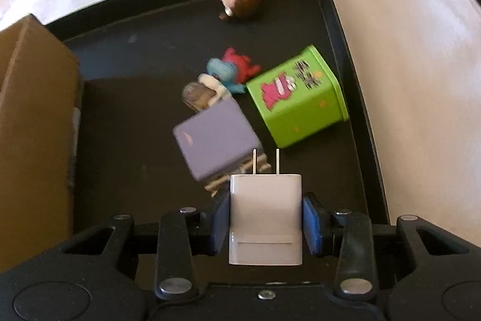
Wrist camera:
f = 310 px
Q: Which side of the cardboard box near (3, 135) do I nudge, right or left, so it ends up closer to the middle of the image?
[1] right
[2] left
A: [2] left
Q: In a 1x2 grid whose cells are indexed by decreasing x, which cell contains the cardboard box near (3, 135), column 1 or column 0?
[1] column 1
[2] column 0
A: [1] column 1
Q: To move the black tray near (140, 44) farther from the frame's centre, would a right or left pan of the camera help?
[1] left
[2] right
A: [2] right
